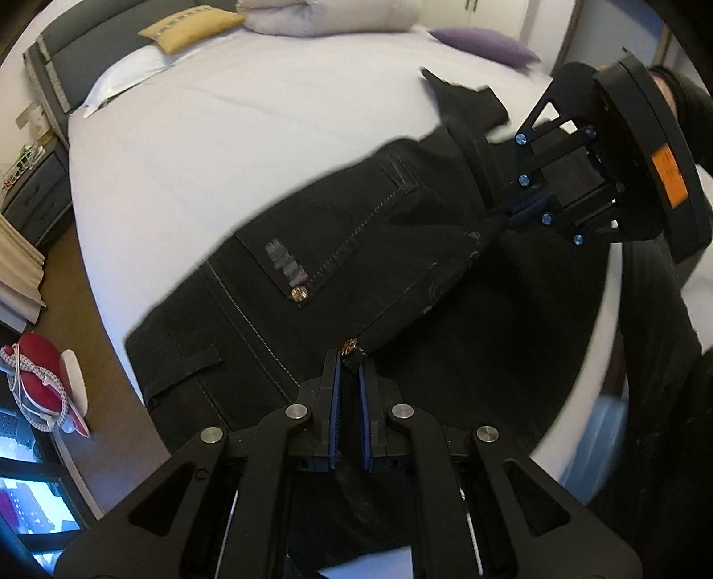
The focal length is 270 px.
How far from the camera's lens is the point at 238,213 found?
10.83 inches

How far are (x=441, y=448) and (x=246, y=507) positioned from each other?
0.160ft

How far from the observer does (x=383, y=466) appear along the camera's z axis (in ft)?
0.208

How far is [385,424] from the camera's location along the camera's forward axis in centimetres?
7.4

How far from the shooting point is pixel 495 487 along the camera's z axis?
4.4 cm

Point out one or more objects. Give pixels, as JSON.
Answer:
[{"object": "rivet", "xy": [299, 293]}, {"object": "purple pillow", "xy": [483, 44]}, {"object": "small metal button", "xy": [349, 343]}, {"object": "rolled grey duvet", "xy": [330, 15]}, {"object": "yellow cushion", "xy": [191, 30]}, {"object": "white bed", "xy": [222, 146]}]

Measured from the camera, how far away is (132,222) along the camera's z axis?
0.897ft

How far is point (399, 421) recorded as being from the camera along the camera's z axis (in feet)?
0.235

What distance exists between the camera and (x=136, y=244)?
0.256m

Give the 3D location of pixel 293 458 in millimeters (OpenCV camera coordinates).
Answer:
(-15, 45, 63)

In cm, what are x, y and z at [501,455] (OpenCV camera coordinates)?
(3.9, 4.2, 5.4)

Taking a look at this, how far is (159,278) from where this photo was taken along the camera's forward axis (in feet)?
0.779
